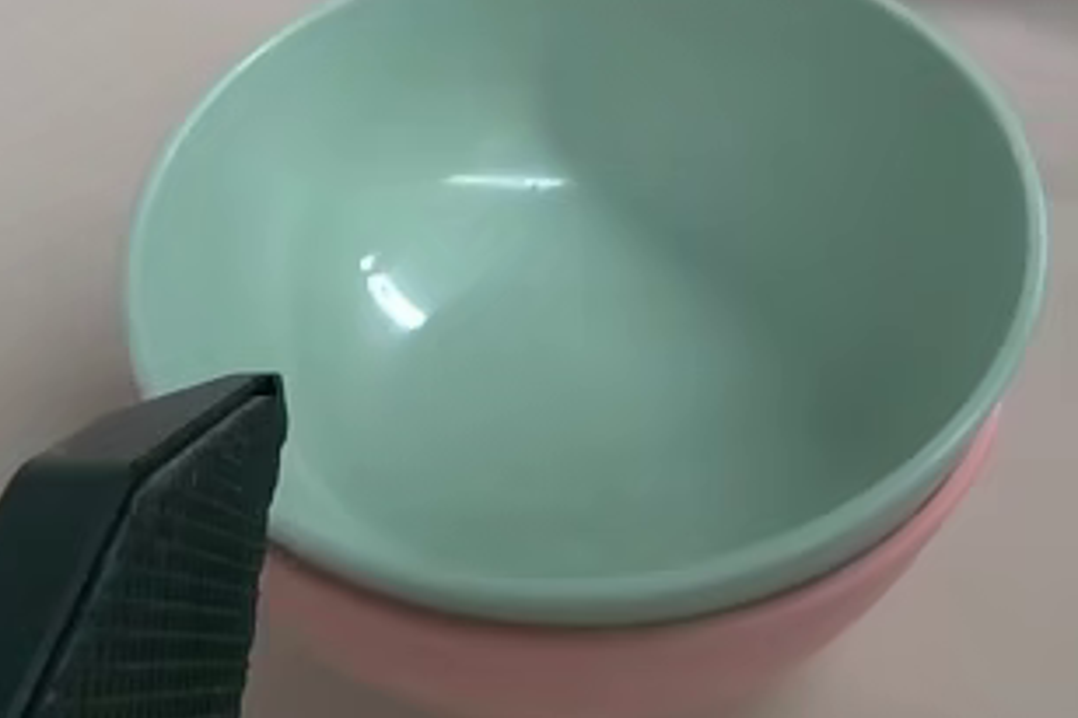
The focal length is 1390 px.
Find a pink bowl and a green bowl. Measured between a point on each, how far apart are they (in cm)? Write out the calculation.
Pink bowl: at (481, 674), depth ≈ 17.5 cm
Green bowl: at (628, 239), depth ≈ 27.0 cm
Offset across the image ≈ 6.3 cm
Depth offset = 27.0 - 17.5 = 9.5 cm
Straight-line distance = √(offset across the image² + depth offset²) = √(6.3² + 9.5²) = 11.4 cm
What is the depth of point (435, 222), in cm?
26.6
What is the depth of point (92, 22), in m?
0.38
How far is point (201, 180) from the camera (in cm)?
22.8
